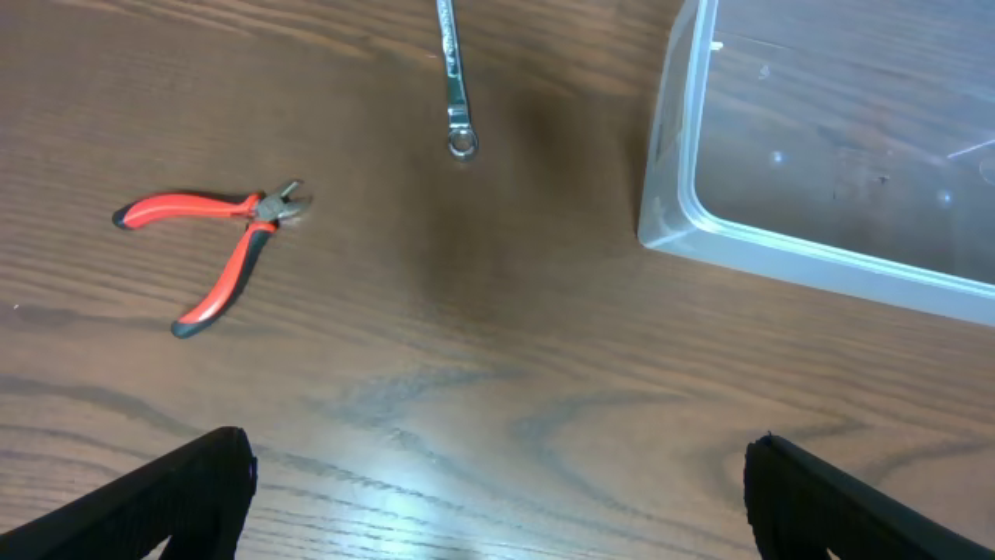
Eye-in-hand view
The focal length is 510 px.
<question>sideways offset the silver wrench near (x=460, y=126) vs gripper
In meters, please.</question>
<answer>0.025 m left.</answer>
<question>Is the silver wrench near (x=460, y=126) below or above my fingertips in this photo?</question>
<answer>Above.</answer>
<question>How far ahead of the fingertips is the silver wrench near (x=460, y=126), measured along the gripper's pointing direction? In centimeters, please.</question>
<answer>25.6 cm.</answer>
